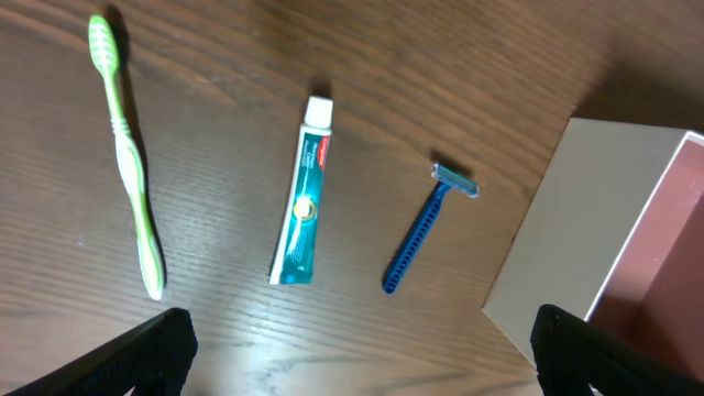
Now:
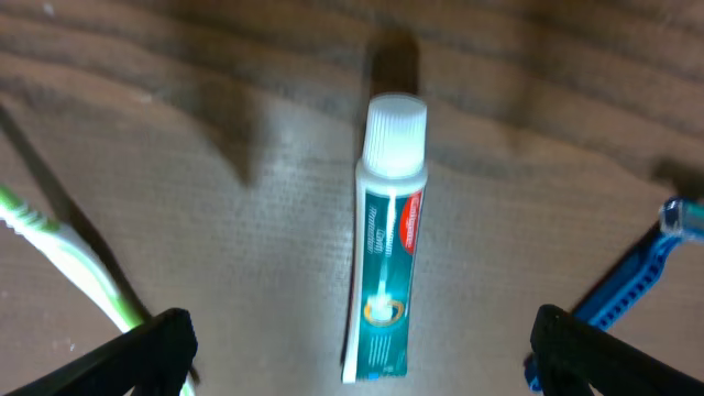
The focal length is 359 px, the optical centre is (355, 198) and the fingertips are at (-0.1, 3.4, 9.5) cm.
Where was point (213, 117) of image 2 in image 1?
[235, 95]
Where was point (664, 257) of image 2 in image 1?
[440, 199]
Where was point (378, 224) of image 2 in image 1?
[308, 150]
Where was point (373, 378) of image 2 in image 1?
[289, 282]
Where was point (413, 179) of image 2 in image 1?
[325, 129]
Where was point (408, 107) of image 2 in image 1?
[325, 99]
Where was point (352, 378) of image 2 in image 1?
[277, 277]
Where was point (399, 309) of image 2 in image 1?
[313, 209]
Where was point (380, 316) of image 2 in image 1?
[301, 211]
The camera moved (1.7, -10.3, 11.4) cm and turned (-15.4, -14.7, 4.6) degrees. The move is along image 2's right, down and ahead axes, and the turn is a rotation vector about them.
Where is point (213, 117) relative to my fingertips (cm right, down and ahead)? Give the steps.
Same point in image 1: (235, 95)
Lens distortion: small
Corrected for the turn = (235, 95) rotated by (15.4, 14.7, -4.6) degrees = (311, -4)
Shift in y = -4 - 117 = -121 px
Pixels from centre = -4 - 198 = -202 px
Depth = (focal length * move down - pixels from centre * move ahead) / shift = (359 * (-10.3) - (-202) * 11.4) / (-121) = (-3697.7 - (-2302.8)) / (-121) = -1394.9 / (-121) = 11.5 cm
Right of the camera = (x - centre x) * depth / focal length = (213 - 355) * 11.5 / 359 = -4.5 cm
Down from the camera = (y - centre y) * depth / focal length = (117 - 198) * 11.5 / 359 = -2.6 cm
From the fingertips = (right, down, depth) - fingertips = (-4.5, -2.6, 11.5) - (-0.1, 3.4, 9.5) = (-4.4, -6.0, 2.0) cm
Between the fingers? no
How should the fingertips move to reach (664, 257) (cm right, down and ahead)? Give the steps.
Same point in image 1: (440, 199)
Lens distortion: small
Corrected for the turn = (440, 199) rotated by (15.4, 14.7, -4.6) degrees = (548, 82)
Shift in y = 82 - 257 = -175 px
Pixels from centre = 82 - 198 = -116 px
Depth = (focal length * move down - pixels from centre * move ahead) / shift = (359 * (-10.3) - (-116) * 11.4) / (-175) = (-3697.7 - (-1322.4)) / (-175) = -2375.3 / (-175) = 13.6 cm
Right of the camera ≈ 11.9 cm
Down from the camera ≈ 2.3 cm
From the fingertips = (right, down, depth) - fingertips = (11.9, 2.3, 13.6) - (-0.1, 3.4, 9.5) = (12.0, -1.1, 4.1) cm
Between the fingers? no
